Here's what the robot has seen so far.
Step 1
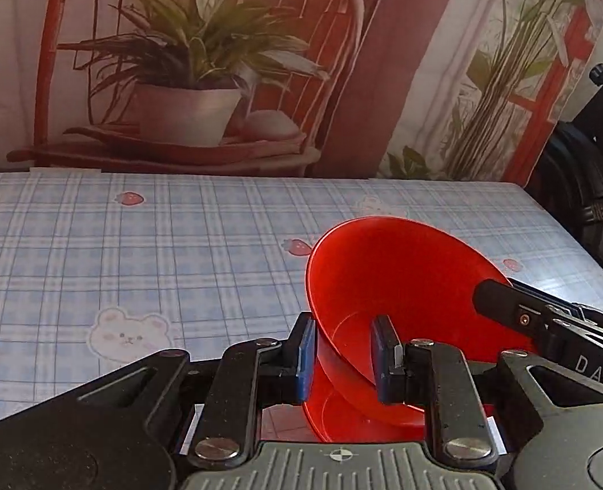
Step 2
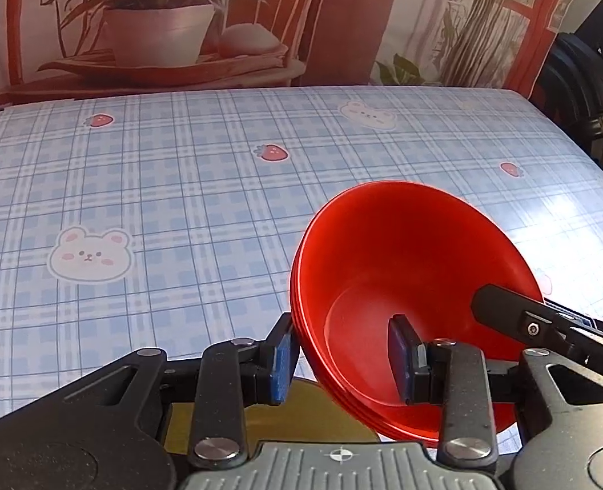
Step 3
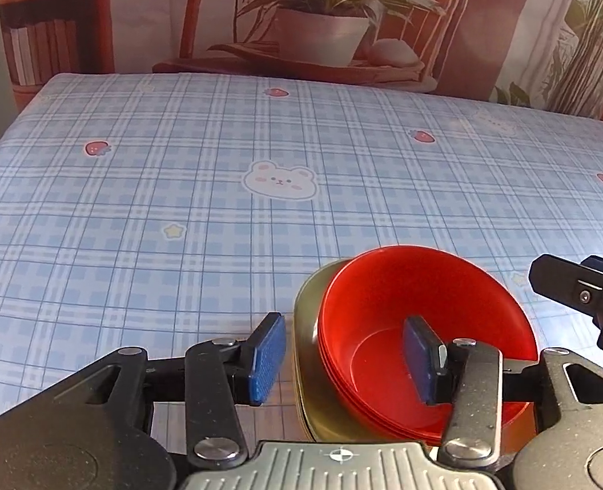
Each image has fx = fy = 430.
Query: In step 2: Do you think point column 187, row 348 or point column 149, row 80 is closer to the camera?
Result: point column 187, row 348
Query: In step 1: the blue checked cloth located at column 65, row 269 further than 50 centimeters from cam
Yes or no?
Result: no
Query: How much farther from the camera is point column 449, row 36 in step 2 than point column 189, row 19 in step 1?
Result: 17.1 centimeters
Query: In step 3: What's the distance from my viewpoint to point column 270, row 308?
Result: approximately 28.8 centimeters
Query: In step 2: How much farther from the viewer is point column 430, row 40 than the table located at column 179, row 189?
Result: approximately 26.4 centimeters
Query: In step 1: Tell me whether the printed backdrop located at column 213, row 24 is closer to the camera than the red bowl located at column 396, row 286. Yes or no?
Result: no
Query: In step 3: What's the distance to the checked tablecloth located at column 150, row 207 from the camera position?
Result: approximately 33.9 centimeters
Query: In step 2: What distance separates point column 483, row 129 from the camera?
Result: approximately 48.3 centimeters
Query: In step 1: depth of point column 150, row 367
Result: approximately 8.9 centimeters
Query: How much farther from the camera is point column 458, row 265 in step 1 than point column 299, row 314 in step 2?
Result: 7.7 centimeters
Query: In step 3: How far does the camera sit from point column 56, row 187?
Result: approximately 34.1 centimeters
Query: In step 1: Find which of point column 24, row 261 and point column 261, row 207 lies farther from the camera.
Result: point column 261, row 207
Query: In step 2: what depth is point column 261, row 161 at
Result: approximately 37.7 centimeters
